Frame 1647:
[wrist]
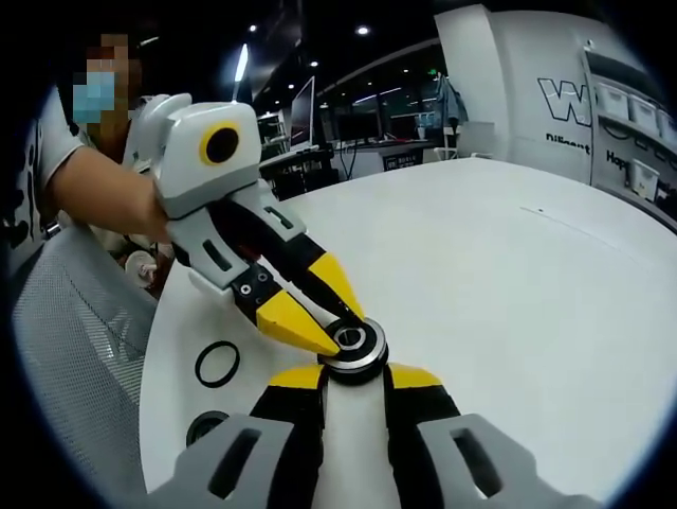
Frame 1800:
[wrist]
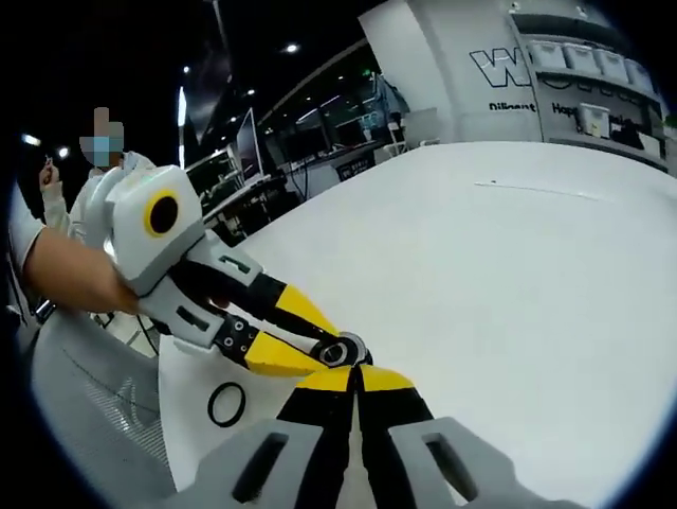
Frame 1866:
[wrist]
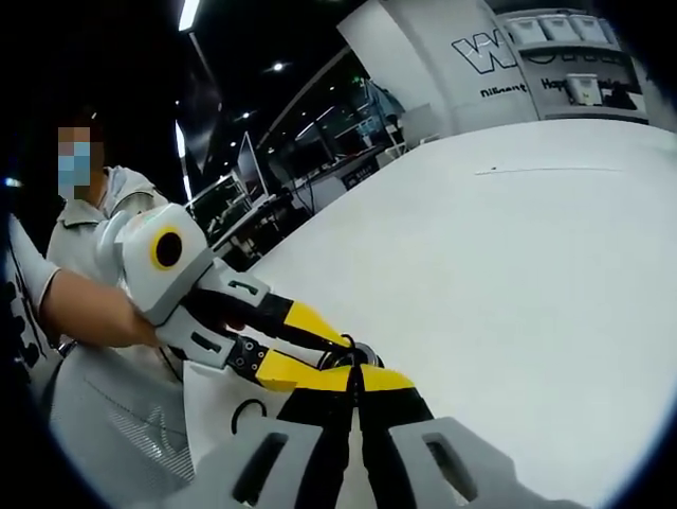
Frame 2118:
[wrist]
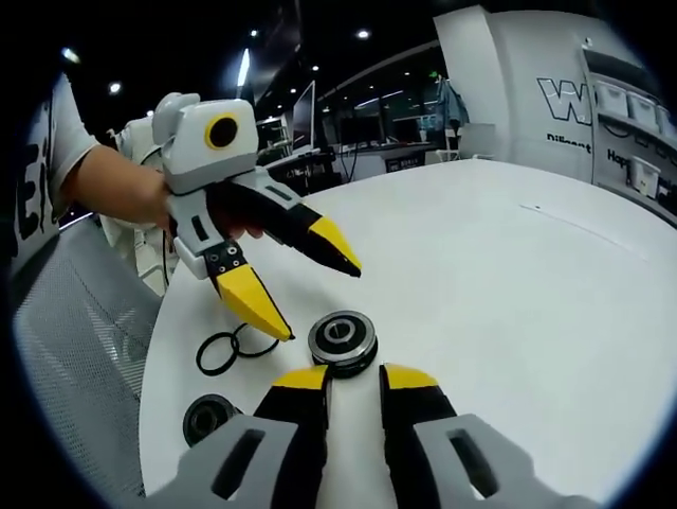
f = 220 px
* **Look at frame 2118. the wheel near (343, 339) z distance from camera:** 0.125 m
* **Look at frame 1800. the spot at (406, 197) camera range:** 0.392 m
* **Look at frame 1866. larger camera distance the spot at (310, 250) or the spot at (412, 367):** The spot at (310, 250)
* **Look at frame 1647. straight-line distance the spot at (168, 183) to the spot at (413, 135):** 3.006 m
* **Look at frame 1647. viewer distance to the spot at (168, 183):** 0.077 m
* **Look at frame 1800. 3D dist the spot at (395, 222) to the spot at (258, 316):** 0.237 m
